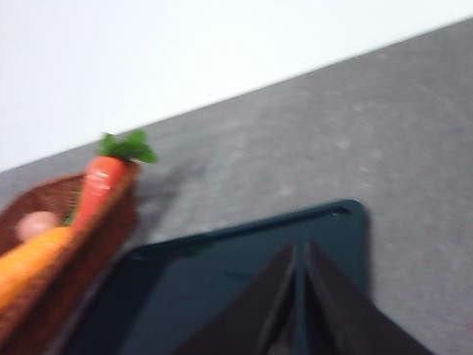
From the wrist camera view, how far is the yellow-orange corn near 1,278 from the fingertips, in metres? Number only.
0.439
